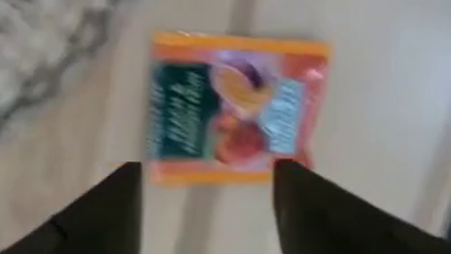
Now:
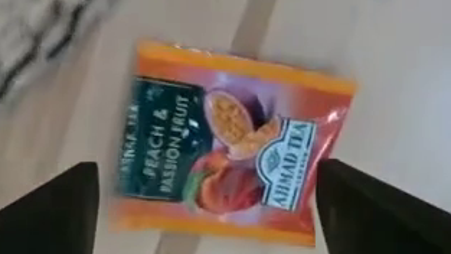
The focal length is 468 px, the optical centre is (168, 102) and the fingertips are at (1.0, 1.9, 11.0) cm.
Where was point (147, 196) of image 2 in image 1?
[175, 157]
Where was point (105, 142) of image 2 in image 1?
[137, 116]
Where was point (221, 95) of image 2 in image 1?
[225, 68]
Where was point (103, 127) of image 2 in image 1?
[133, 105]
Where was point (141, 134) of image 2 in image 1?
[165, 107]
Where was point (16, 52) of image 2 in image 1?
[58, 54]
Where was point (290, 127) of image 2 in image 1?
[282, 87]
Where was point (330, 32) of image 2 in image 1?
[305, 8]
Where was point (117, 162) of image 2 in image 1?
[149, 132]
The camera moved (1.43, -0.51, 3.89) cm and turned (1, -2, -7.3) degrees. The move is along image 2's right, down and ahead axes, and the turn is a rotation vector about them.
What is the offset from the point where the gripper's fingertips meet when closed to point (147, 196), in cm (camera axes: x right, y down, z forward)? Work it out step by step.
In image 1: (175, 157)
Lens distortion: small
Corrected for the turn = (175, 157) rotated by (-1, 2, 7.3) degrees = (184, 167)
Disparity in x = 184 - 147 = 37 px
Pixels from centre = 184 - 168 = 16 px
Depth = (focal length · move right - pixels from centre · move ahead) / disparity = (468 · 1.43 - 16 · 3.89) / 37 = (669.24 - 62.24) / 37 = 607 / 37 = 16.4 cm
Right of the camera = (x - centre x) · depth / focal length = (147 - 168) · 16.4 / 468 = -0.7 cm
Down from the camera = (y - centre y) · depth / focal length = (196 - 102) · 16.4 / 468 = 3.3 cm
From the fingertips = (right, down, depth) - fingertips = (-0.7, 3.3, 16.4) - (1.0, 1.9, 11.0) = (-1.7, 1.4, 5.4) cm
If I closed now, would that point be between the fingertips? no
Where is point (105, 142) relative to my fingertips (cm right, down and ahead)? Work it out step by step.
In image 1: (137, 116)
Lens distortion: small
Corrected for the turn = (137, 116) rotated by (-1, 2, 7.3) degrees = (151, 121)
Disparity in x = 151 - 105 = 46 px
Pixels from centre = 151 - 168 = -17 px
Depth = (focal length · move right - pixels from centre · move ahead) / disparity = (468 · 1.43 - (-17) · 3.89) / 46 = (669.24 - (-66.13)) / 46 = 735.37 / 46 = 16.0 cm
Right of the camera = (x - centre x) · depth / focal length = (105 - 168) · 16.0 / 468 = -2.2 cm
Down from the camera = (y - centre y) · depth / focal length = (142 - 102) · 16.0 / 468 = 1.4 cm
From the fingertips = (right, down, depth) - fingertips = (-2.2, 1.4, 16.0) - (1.0, 1.9, 11.0) = (-3.2, -0.5, 5.0) cm
If I closed now, would that point be between the fingertips? no
